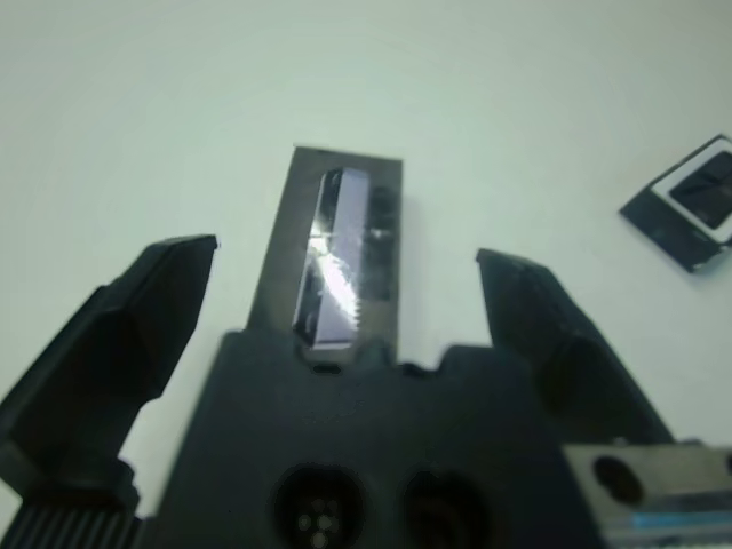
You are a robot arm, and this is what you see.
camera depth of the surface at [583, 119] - 0.236 metres
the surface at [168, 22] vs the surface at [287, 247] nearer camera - the surface at [287, 247]
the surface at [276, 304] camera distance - 0.118 metres
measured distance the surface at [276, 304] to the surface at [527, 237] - 0.137 metres
